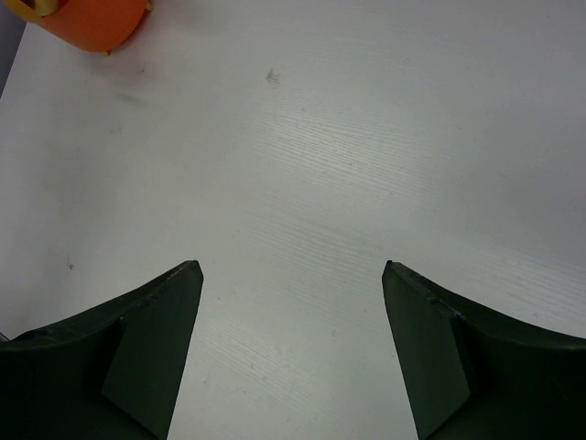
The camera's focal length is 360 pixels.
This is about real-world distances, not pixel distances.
### Distance between the spot at 308,32 and the spot at 244,48 please
Approx. 7.6 centimetres

### How far from the camera would you say the spot at 308,32 is?
Approx. 38.2 centimetres

### What's farther from the viewpoint: the spot at 181,93 or the spot at 439,157?
The spot at 181,93

### please estimate depth for the spot at 529,170
Approx. 28.9 centimetres

### What is the distance between the camera and the spot at 244,48?
Approx. 41.1 centimetres

